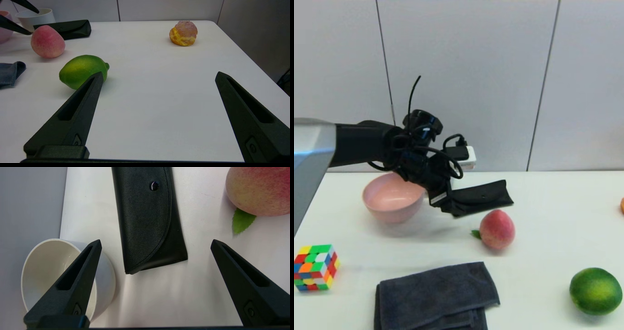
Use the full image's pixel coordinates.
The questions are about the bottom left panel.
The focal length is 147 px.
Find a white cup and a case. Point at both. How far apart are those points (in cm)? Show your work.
White cup: at (45, 268), depth ≈ 21.7 cm
Case: at (147, 218), depth ≈ 15.2 cm
Gap across the image ≈ 16.4 cm
Depth gap = 21.7 − 15.2 = 6.5 cm
Total distance = √(gap across the image² + depth gap²) = √(16.4² + 6.5²) = 17.6 cm
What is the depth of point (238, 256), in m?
0.095
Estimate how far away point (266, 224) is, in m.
0.149
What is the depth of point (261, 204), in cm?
11.2
